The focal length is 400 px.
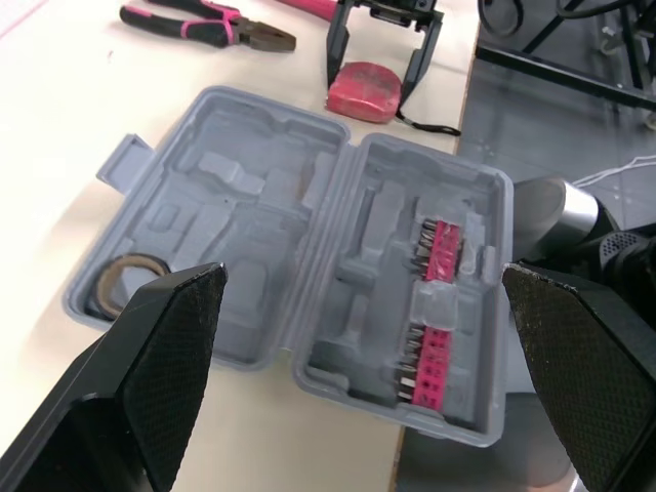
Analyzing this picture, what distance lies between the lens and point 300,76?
0.368 metres

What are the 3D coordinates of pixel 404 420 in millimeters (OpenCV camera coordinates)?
(39, 92, 206)

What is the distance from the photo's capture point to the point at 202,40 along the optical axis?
36.0cm

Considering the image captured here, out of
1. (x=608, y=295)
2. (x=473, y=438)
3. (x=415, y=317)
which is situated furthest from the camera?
(x=415, y=317)

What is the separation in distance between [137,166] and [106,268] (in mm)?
71

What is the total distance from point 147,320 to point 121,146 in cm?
22.7

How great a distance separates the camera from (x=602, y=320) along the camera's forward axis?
0.219 feet

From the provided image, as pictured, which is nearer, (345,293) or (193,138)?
(345,293)

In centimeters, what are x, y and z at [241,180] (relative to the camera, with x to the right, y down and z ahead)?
(-6.1, -4.4, 27.9)

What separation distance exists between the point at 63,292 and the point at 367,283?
17.6 cm

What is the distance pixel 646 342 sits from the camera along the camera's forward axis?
0.204ft

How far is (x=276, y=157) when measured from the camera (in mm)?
306

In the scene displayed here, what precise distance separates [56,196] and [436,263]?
0.260m

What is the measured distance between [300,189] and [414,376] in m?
0.147

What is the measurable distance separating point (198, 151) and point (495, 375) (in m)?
0.253

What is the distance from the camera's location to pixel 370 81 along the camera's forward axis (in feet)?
1.126

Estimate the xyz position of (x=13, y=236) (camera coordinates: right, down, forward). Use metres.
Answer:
(-0.200, -0.005, 0.250)

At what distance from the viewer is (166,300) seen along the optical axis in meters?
0.070

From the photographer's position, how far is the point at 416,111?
362 mm

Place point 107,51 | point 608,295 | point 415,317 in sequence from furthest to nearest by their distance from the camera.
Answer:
point 107,51 > point 415,317 > point 608,295

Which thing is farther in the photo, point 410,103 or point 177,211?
point 410,103

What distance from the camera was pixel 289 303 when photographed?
0.766 feet
